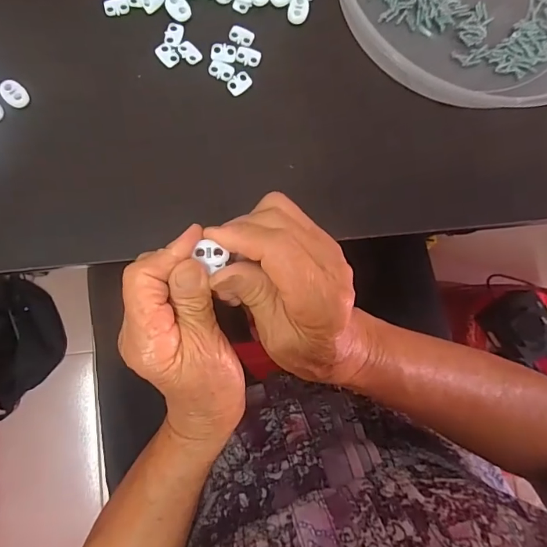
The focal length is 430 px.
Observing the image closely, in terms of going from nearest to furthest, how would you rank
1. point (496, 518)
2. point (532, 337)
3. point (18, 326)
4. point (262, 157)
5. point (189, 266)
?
point (189, 266)
point (496, 518)
point (262, 157)
point (532, 337)
point (18, 326)

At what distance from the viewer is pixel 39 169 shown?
29.4 centimetres

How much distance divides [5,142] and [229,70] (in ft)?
0.566

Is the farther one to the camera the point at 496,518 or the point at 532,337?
the point at 532,337

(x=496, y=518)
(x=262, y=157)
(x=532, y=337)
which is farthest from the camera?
(x=532, y=337)

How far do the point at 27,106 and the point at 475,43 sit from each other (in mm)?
345

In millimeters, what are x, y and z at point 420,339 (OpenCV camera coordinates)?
(92, 42, 300)

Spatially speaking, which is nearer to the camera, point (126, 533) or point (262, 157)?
point (126, 533)

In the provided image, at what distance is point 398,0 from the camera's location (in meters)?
0.344

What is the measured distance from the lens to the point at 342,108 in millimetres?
339

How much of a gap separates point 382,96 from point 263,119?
94mm

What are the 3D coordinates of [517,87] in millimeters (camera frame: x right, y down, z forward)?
(184, -146, 357)

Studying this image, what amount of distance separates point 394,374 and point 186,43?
27.3cm

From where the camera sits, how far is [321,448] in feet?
1.063

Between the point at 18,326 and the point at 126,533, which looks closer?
the point at 126,533

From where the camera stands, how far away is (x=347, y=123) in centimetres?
34.3

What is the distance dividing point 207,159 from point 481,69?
8.84 inches

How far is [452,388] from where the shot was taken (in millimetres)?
291

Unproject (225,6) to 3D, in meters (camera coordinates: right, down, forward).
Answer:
(-0.039, -0.207, 0.317)

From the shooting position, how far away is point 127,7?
301 mm

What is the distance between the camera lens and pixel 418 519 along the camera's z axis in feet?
0.835

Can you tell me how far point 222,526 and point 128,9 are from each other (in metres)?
0.381

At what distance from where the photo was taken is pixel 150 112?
30.9 cm
